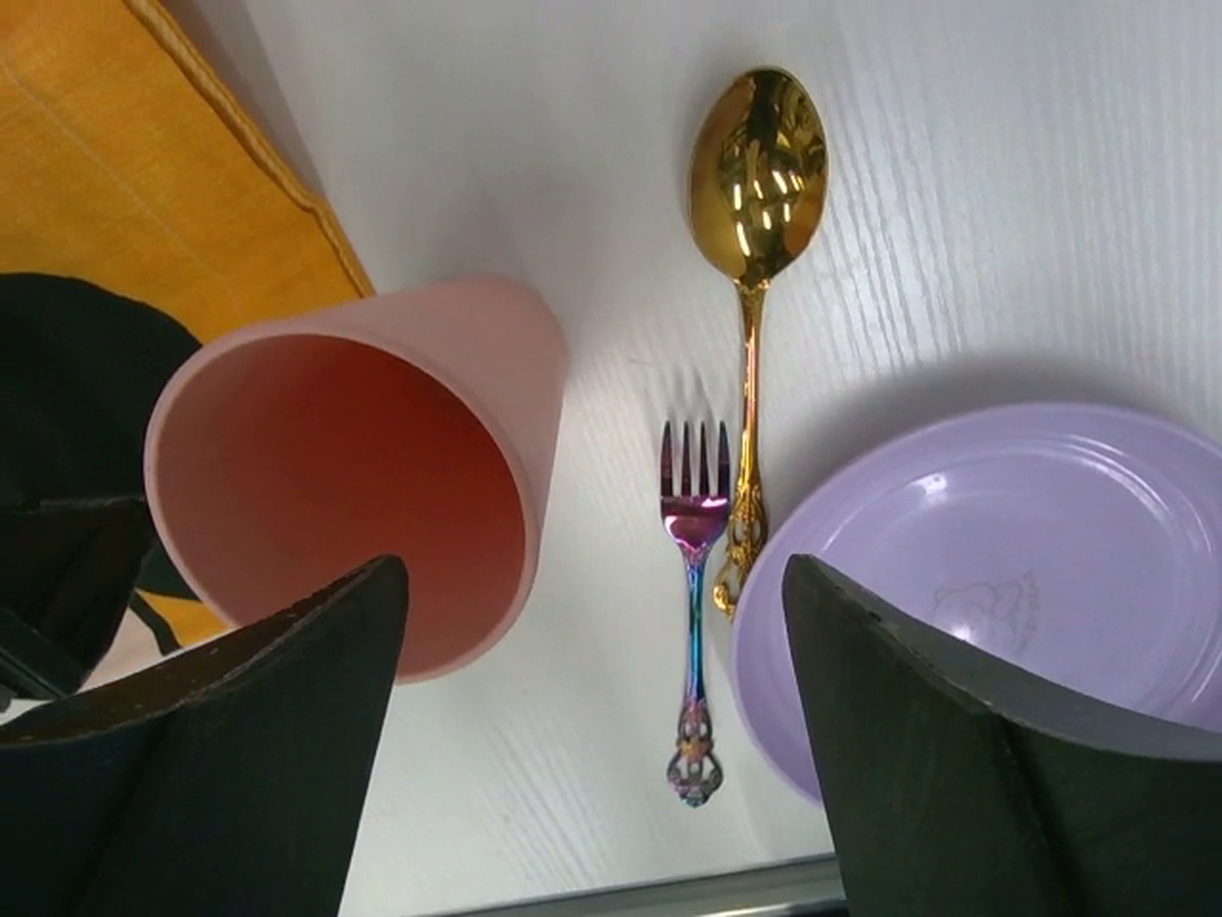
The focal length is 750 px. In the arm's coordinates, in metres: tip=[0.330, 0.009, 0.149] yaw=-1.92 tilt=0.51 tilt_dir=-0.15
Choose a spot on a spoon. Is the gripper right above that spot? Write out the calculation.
Spoon: at (760, 148)
Where the gripper would land: (637, 387)
Offset right in the picture ≈ 0.036 m
Offset up in the picture ≈ 0.080 m
Picture right, in the arm's axes = (cos(yaw), sin(yaw)) = (cos(-1.92), sin(-1.92)) = (-0.342, -0.940)
Picture up, in the arm's axes = (-sin(yaw), cos(yaw)) = (0.940, -0.342)
Move = offset right × picture right + offset up × picture up = 0.036 × (-0.342, -0.940) + 0.080 × (0.940, -0.342) = (0.063, -0.061) m
New position = tip + move = (0.330, 0.009) + (0.063, -0.061) = (0.393, -0.052) m
Distance to move = √(0.063² + (-0.061)²) = 0.088 m
Lined up (within 0.02 m)? 0.088 ≥ 0.02, so no
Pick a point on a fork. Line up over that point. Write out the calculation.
Fork: at (694, 516)
Where the gripper would land: (637, 387)
Offset right in the picture ≈ 0.024 m
Offset up in the picture ≈ -0.051 m
Picture right, in the arm's axes = (cos(yaw), sin(yaw)) = (cos(-1.92), sin(-1.92)) = (-0.342, -0.940)
Picture up, in the arm's axes = (-sin(yaw), cos(yaw)) = (0.940, -0.342)
Move = offset right × picture right + offset up × picture up = 0.024 × (-0.342, -0.940) + (-0.051) × (0.940, -0.342) = (-0.056, -0.005) m
New position = tip + move = (0.330, 0.009) + (-0.056, -0.005) = (0.274, 0.004) m
Distance to move = √((-0.056)² + (-0.005)²) = 0.056 m
Already lined up (within 0.02 m)? 0.056 ≥ 0.02, so no
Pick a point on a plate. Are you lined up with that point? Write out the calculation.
Plate: at (1051, 533)
Where the gripper would land: (637, 387)
Offset right in the picture ≈ 0.159 m
Offset up in the picture ≈ -0.052 m
Picture right, in the arm's axes = (cos(yaw), sin(yaw)) = (cos(-1.92), sin(-1.92)) = (-0.342, -0.940)
Picture up, in the arm's axes = (-sin(yaw), cos(yaw)) = (0.940, -0.342)
Move = offset right × picture right + offset up × picture up = 0.159 × (-0.342, -0.940) + (-0.052) × (0.940, -0.342) = (-0.103, -0.132) m
New position = tip + move = (0.330, 0.009) + (-0.103, -0.132) = (0.227, -0.123) m
Distance to move = √((-0.103)² + (-0.132)²) = 0.167 m
Lined up (within 0.02 m)? 0.167 ≥ 0.02, so no
